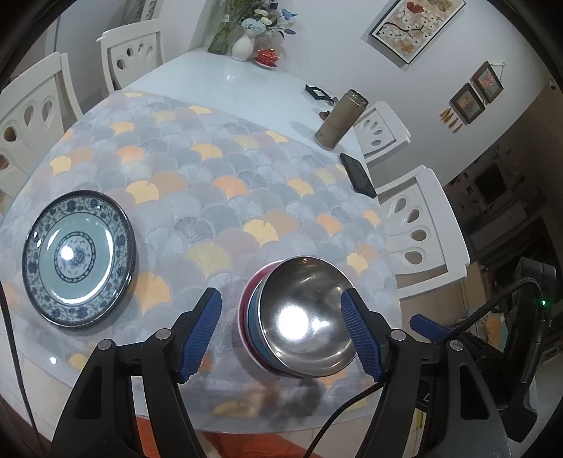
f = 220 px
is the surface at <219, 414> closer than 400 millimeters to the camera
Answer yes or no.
yes
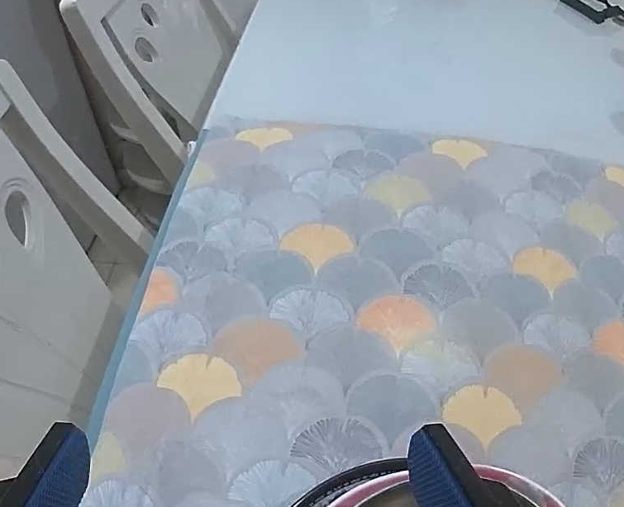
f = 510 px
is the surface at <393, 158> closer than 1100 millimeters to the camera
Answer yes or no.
yes
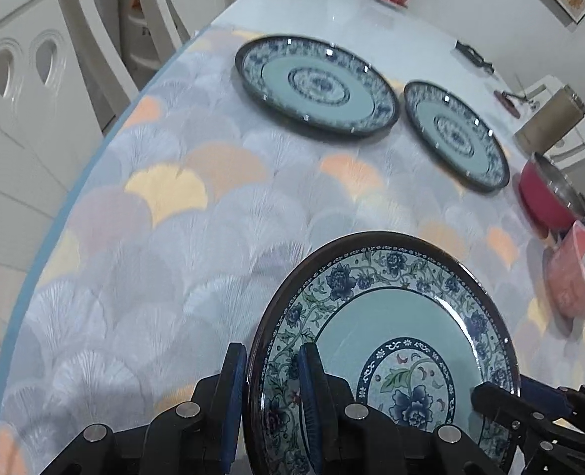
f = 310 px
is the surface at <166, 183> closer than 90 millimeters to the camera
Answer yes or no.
no
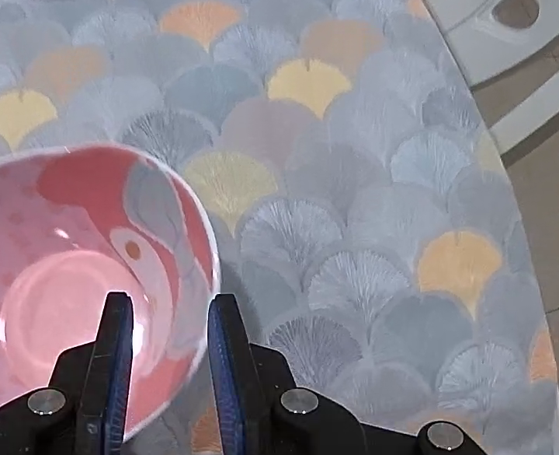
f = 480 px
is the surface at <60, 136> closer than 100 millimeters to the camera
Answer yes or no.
no
